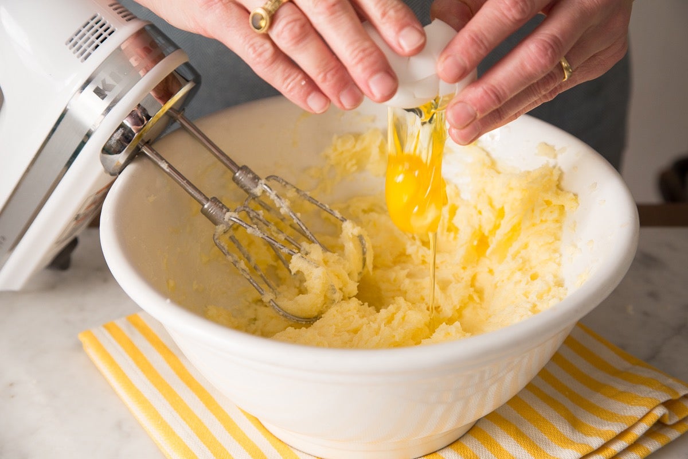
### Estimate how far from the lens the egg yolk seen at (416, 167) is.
565 millimeters

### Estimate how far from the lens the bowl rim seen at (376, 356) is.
441 millimeters

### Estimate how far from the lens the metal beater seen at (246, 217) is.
644 millimeters

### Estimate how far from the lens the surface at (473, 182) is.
646 millimeters

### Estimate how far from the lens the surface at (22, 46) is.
537 millimeters

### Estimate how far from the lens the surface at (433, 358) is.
441 millimeters

